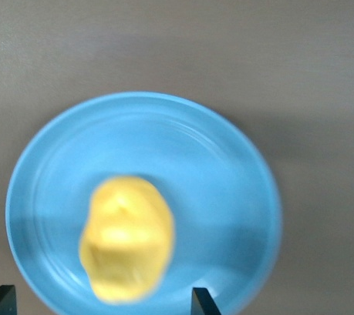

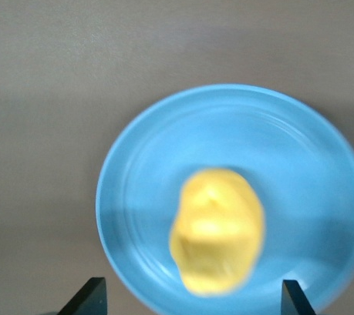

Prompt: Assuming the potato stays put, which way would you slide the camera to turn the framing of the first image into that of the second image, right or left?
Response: left

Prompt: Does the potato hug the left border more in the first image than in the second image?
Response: yes

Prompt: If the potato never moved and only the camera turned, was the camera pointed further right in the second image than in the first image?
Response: no

